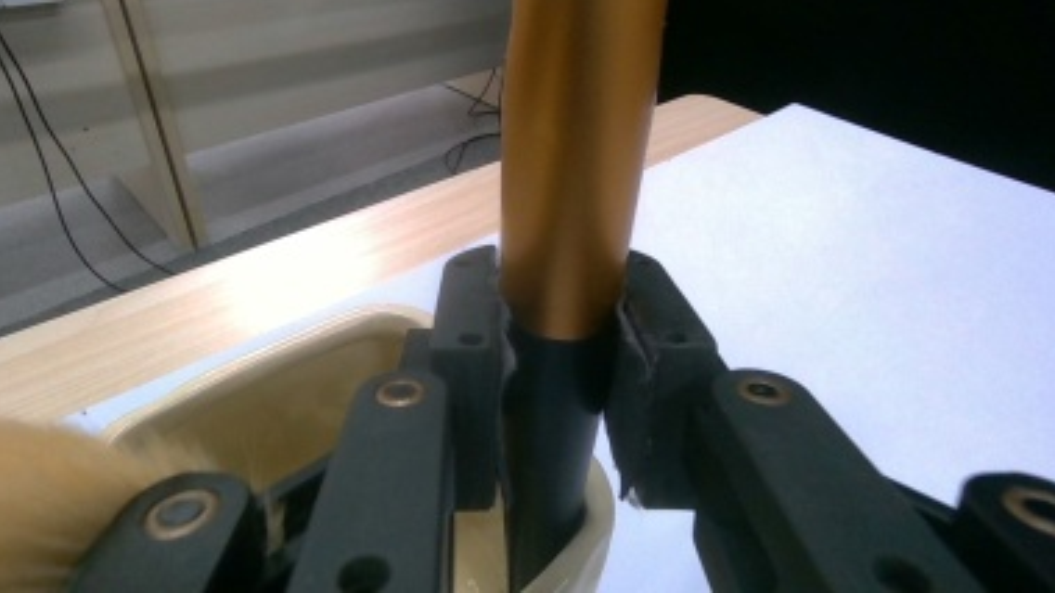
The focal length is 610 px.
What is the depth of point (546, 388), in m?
0.09
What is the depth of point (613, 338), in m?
0.09
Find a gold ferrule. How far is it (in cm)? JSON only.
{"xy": [591, 6], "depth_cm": 6.8}
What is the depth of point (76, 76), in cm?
107.8
